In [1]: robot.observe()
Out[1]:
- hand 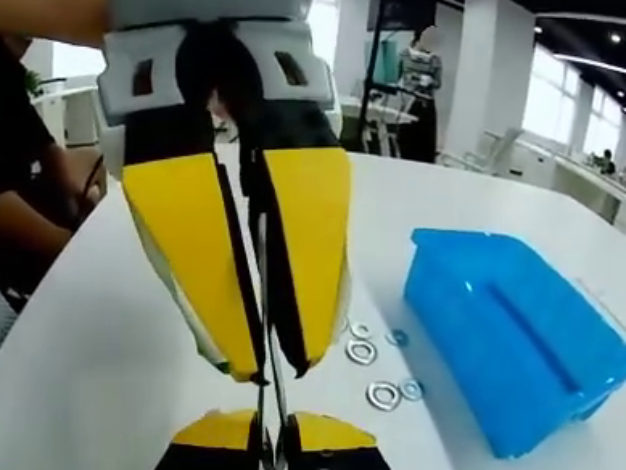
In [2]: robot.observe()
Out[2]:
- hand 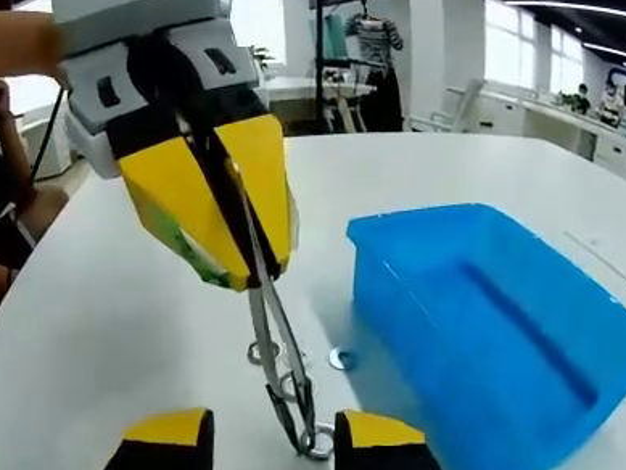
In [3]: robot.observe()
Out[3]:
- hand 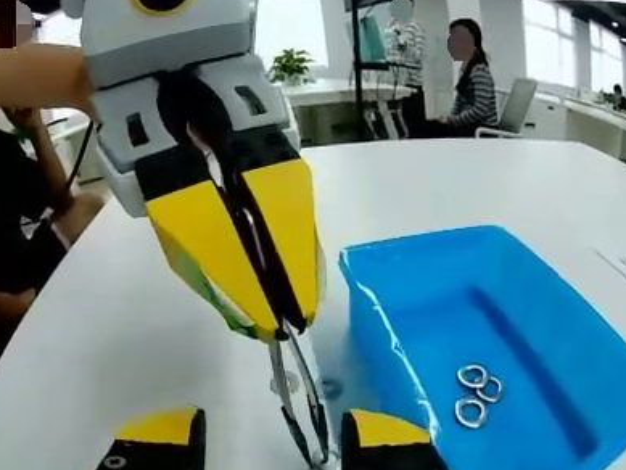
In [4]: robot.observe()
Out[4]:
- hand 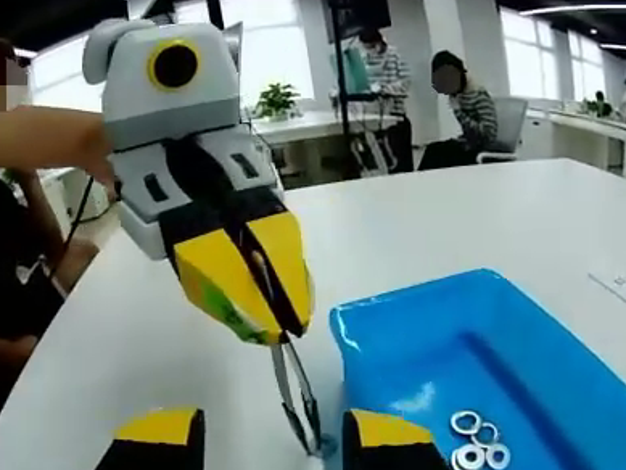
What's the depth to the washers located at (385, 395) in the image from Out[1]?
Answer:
16.9 centimeters.
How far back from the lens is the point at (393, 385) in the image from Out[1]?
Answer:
17.5 centimeters.
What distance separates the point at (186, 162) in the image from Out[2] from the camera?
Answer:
8.6 centimeters.
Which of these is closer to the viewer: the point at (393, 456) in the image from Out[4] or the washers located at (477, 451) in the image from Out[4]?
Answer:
The point at (393, 456) in the image from Out[4].
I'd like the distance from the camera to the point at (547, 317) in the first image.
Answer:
22.1 centimeters.
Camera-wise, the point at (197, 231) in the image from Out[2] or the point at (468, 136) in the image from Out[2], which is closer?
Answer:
The point at (197, 231) in the image from Out[2].
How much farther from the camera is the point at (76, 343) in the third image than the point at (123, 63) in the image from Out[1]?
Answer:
11.0 centimeters.
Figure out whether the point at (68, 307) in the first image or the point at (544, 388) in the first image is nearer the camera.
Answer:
The point at (544, 388) in the first image.
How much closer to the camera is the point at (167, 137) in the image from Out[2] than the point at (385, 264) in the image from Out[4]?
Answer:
25.2 centimeters.
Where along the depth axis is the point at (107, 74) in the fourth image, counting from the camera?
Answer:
15.0 centimeters.
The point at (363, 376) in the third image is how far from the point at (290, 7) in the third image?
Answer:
441.5 centimeters.
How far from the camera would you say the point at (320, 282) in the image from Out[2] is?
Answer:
23.6 centimeters.
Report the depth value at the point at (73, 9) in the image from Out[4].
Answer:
257.9 centimeters.
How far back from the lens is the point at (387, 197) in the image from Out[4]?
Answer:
54.8 centimeters.
